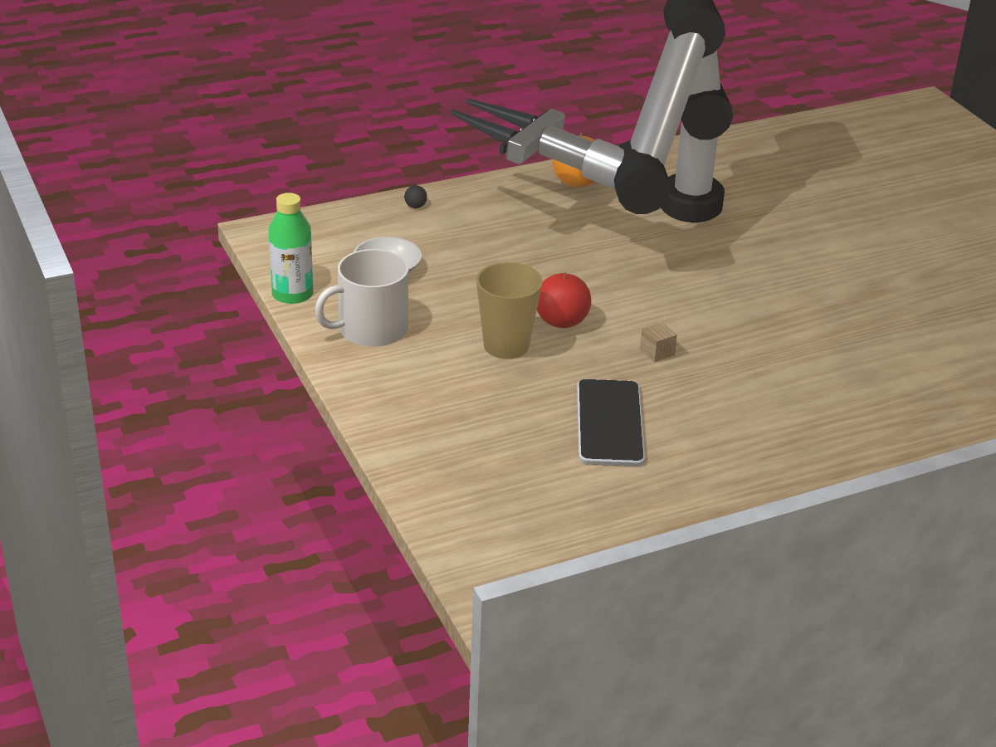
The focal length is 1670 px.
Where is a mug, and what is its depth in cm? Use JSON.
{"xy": [369, 298], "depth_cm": 203.0}
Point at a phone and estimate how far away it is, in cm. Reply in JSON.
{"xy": [610, 422], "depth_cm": 195.0}
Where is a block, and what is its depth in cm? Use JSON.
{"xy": [658, 342], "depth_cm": 204.9}
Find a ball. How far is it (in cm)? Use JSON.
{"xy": [415, 197], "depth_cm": 232.5}
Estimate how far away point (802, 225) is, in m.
2.34
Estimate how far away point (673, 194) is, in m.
2.33
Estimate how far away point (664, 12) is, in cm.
222.4
